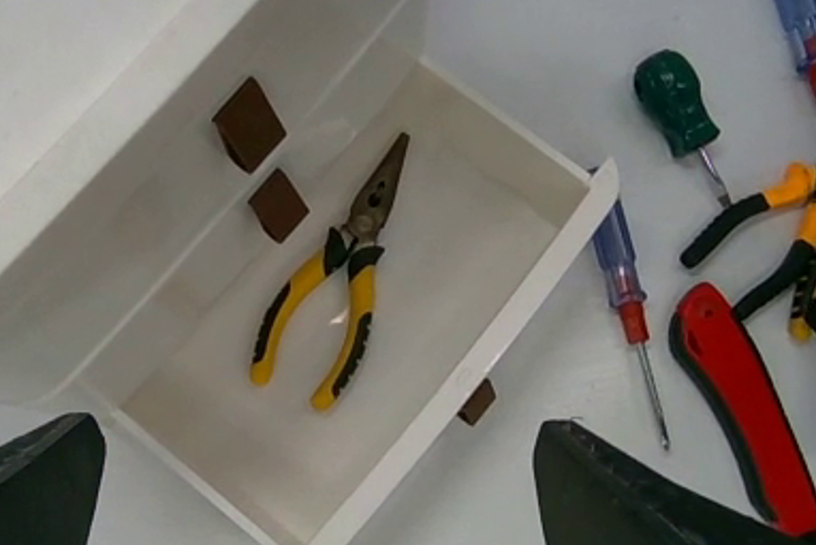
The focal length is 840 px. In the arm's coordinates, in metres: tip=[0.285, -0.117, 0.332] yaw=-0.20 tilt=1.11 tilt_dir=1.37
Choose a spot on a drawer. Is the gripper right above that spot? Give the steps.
Drawer: at (462, 392)
Spot straight below the gripper: (334, 505)
Error right in the picture ≈ 0.061 m
Error up in the picture ≈ 0.050 m
Picture right, in the arm's axes = (cos(yaw), sin(yaw)) = (cos(-0.20), sin(-0.20)) = (0.980, -0.199)
Picture up, in the arm's axes = (-sin(yaw), cos(yaw)) = (0.199, 0.980)
Move = error right * picture right + error up * picture up = 0.061 * (0.980, -0.199) + 0.050 * (0.199, 0.980) = (0.070, 0.037) m
Goal = tip + move = (0.285, -0.117) + (0.070, 0.037) = (0.355, -0.080) m
Distance to move = sqrt(0.070^2 + 0.037^2) = 0.079 m
Lined up (within 0.02 m)? 0.079 >= 0.02, so no
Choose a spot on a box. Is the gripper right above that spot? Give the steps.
Box: at (56, 135)
Spot straight below the gripper: (334, 505)
Error right in the picture ≈ -0.080 m
Error up in the picture ≈ 0.097 m
Picture right, in the arm's axes = (cos(yaw), sin(yaw)) = (cos(-0.20), sin(-0.20)) = (0.980, -0.199)
Picture up, in the arm's axes = (-sin(yaw), cos(yaw)) = (0.199, 0.980)
Move = error right * picture right + error up * picture up = -0.080 * (0.980, -0.199) + 0.097 * (0.199, 0.980) = (-0.059, 0.111) m
Goal = tip + move = (0.285, -0.117) + (-0.059, 0.111) = (0.226, -0.006) m
Distance to move = sqrt((-0.059)^2 + 0.111^2) = 0.126 m
Lined up (within 0.02 m)? 0.126 >= 0.02, so no
